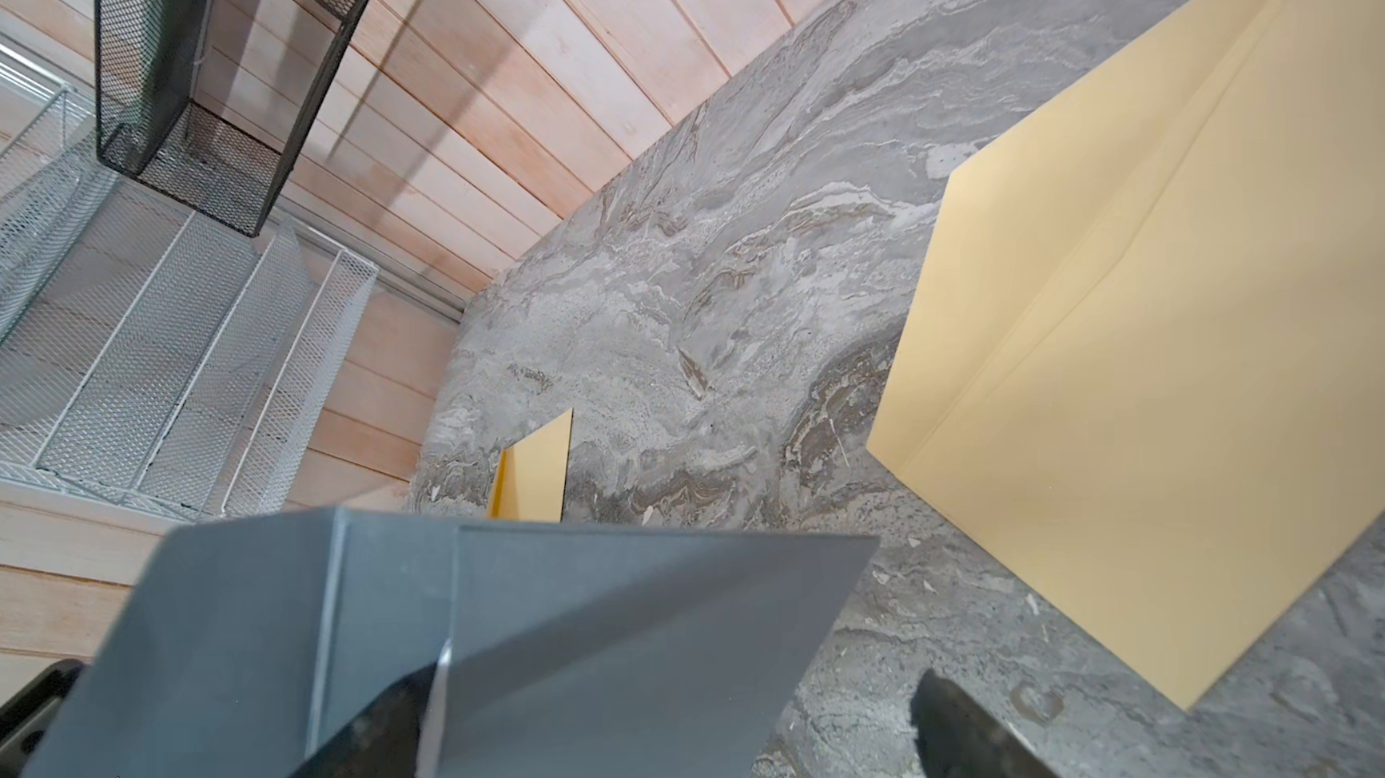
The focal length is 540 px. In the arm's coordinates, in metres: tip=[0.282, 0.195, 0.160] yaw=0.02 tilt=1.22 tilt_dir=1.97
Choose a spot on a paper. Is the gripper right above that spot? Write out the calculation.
Paper: pixel (1181, 382)
Spot straight below the gripper: (991, 755)
Gap right in the picture ≈ 0.092 m
Gap up in the picture ≈ 0.099 m
Picture right, in the arm's axes = (cos(yaw), sin(yaw)) = (cos(0.02), sin(0.02)) = (1.000, 0.020)
Picture up, in the arm's axes = (-sin(yaw), cos(yaw)) = (-0.020, 1.000)
Move = gap right × picture right + gap up × picture up = 0.092 × (1.000, 0.020) + 0.099 × (-0.020, 1.000) = (0.090, 0.101) m
New position = tip + move = (0.282, 0.195) + (0.090, 0.101) = (0.372, 0.296) m
Distance to move = √(0.090² + 0.101²) = 0.135 m
Lined up (within 0.02 m)? 0.135 ≥ 0.02, so no
